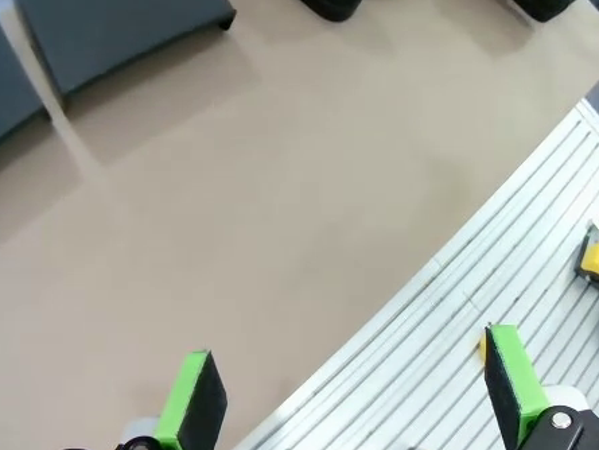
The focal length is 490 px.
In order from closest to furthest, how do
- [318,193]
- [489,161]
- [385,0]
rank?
[318,193] → [489,161] → [385,0]

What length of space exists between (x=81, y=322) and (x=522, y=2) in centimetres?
76.1

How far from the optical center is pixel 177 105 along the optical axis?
1.763 ft

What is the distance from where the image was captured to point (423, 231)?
554mm

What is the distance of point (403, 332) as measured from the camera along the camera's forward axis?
0.660 meters

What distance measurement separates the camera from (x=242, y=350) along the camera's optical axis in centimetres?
47.4

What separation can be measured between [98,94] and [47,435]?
1.216 ft

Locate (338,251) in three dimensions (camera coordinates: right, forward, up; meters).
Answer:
(0.042, 0.527, -0.028)

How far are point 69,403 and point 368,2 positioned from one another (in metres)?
0.628

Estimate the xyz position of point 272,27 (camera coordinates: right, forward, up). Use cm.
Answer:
(-3.8, 59.8, 25.3)

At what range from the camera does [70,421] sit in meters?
0.417

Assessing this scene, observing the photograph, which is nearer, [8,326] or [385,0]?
[8,326]

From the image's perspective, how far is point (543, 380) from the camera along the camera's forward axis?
0.679 metres

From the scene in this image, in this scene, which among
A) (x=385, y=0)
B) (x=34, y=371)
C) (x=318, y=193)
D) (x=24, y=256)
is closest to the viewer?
(x=34, y=371)

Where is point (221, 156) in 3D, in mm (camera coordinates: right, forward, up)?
(-86, 531, 74)

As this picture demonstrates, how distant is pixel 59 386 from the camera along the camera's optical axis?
16.75 inches

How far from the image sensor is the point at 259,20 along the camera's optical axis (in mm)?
596

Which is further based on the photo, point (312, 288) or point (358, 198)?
point (358, 198)

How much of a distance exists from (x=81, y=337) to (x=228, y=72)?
1.120 feet

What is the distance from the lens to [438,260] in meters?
0.703

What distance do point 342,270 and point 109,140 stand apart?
0.292 m

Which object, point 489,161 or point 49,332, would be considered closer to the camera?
point 49,332

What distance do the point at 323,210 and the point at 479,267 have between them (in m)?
0.315
